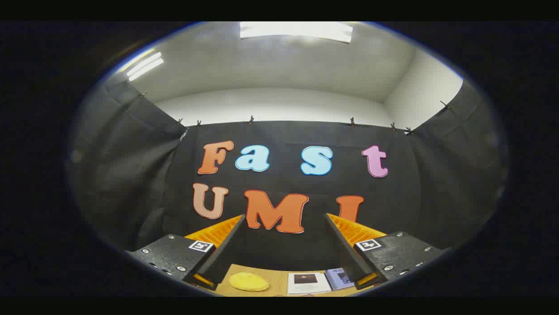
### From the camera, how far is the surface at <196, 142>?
It's 1.0 m away.

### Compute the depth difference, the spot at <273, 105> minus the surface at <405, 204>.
1.3 m more distance.

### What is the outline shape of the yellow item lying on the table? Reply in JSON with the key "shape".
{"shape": "oval"}

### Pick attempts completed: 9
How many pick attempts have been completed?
9 pick attempts have been completed.

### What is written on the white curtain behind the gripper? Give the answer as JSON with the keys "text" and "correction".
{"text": "Fast UMI", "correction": "The curtain is black, not white."}

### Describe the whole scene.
A wide fisheye view shows two gripper fingers reaching in from the lower left and lower right, over a surface with a few items on it. Behind them hangs a dark cloth with large colourful letters, and a pale wall and ceiling with lights can be seen above it.

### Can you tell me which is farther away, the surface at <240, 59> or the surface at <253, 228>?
The surface at <240, 59> lies farther out.

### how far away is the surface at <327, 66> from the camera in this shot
Close to 1.7 m.

